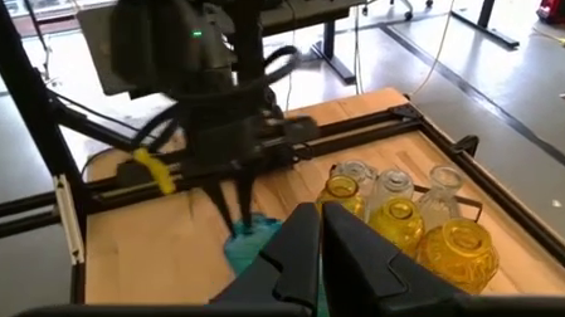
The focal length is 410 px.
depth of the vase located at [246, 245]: 39.7 centimetres.
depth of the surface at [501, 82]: 271.9 centimetres.
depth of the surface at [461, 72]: 284.5 centimetres.
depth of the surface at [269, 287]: 6.3 centimetres.
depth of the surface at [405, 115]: 95.2 centimetres.
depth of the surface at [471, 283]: 40.3 centimetres.
